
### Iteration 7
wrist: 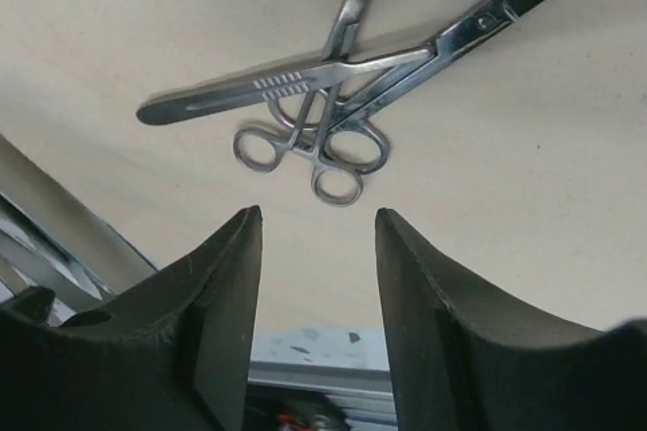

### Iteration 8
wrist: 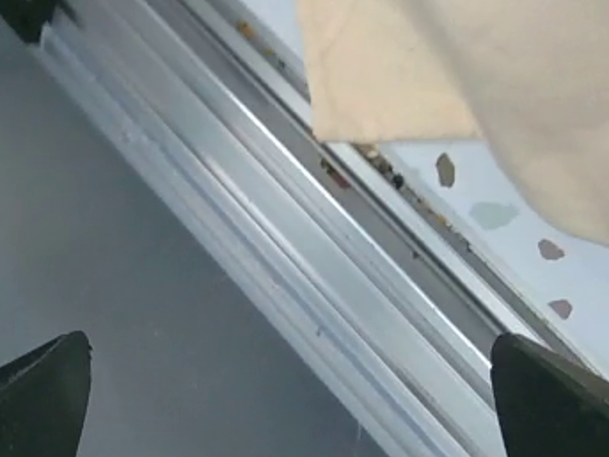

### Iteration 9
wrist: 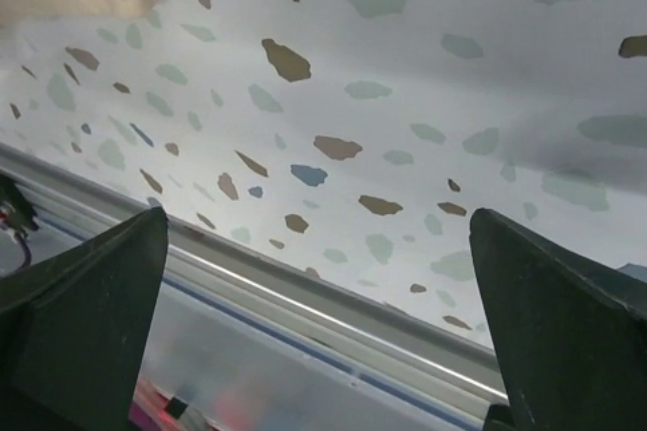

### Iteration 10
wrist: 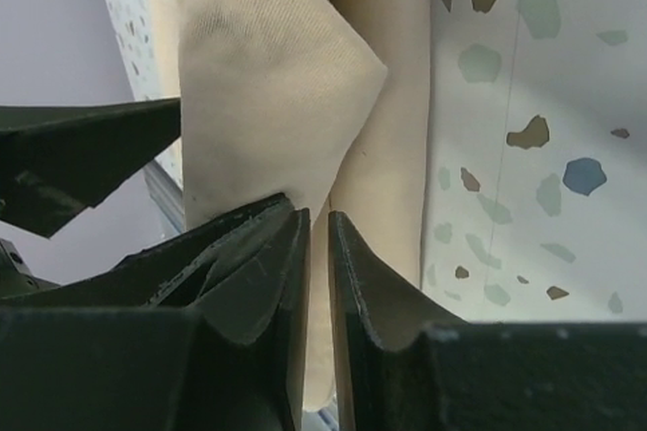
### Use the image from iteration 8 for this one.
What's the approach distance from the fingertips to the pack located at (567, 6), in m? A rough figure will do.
0.07m

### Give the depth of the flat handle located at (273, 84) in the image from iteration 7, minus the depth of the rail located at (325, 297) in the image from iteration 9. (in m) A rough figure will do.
-0.12m

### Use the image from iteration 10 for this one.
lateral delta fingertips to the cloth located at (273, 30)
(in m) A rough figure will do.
0.01m to the left

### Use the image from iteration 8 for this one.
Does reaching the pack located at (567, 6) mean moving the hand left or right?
Right

